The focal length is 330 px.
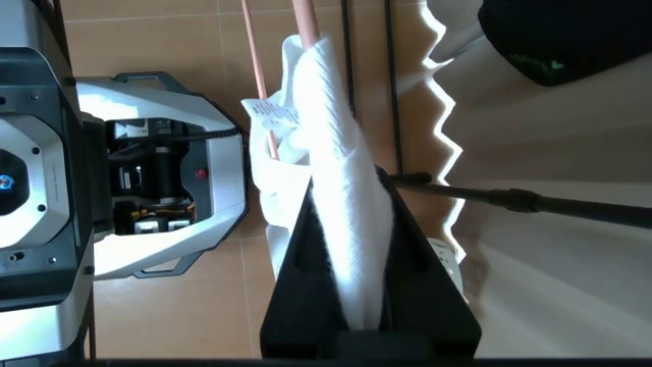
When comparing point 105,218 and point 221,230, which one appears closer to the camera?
point 105,218

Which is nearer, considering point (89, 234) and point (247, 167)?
point (89, 234)

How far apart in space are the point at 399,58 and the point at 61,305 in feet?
3.767

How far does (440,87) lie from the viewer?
118.7cm

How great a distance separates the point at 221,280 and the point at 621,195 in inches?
45.97

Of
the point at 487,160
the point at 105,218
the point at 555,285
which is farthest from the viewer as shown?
the point at 487,160

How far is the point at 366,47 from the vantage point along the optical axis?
114.2 cm

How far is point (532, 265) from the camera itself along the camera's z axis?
89.7 cm

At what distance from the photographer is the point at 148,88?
937mm

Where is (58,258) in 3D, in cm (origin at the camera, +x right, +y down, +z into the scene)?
(-30.0, 8.0, 36.1)

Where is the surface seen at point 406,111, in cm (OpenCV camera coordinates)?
(29.7, -27.2, 117.8)

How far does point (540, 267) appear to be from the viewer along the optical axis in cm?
86.1

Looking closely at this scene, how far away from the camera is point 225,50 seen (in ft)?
3.813

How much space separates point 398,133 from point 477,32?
393mm

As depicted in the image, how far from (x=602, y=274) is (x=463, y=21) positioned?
0.787 metres

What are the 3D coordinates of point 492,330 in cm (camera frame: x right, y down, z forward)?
(62.6, 53.6, 120.8)

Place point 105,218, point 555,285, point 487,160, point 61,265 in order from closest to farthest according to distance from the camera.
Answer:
point 61,265 → point 105,218 → point 555,285 → point 487,160

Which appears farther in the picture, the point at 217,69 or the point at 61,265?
the point at 217,69

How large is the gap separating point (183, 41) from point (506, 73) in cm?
104.6

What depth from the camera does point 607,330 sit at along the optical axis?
673 mm

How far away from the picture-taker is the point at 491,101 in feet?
3.154

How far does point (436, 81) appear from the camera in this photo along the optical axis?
118.4cm

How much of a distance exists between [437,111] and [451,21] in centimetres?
29.8
